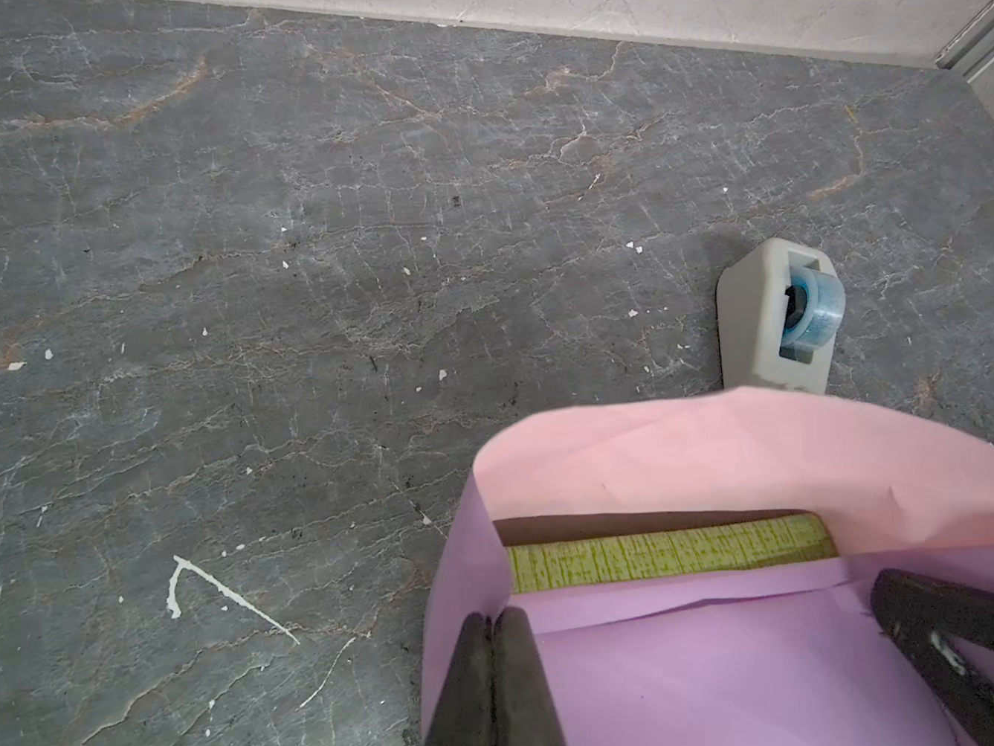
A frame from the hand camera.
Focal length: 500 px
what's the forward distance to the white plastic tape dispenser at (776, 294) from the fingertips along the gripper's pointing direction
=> Close to 229 millimetres.
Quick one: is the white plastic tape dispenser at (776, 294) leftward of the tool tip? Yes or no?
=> no
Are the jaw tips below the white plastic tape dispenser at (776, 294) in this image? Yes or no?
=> Yes.
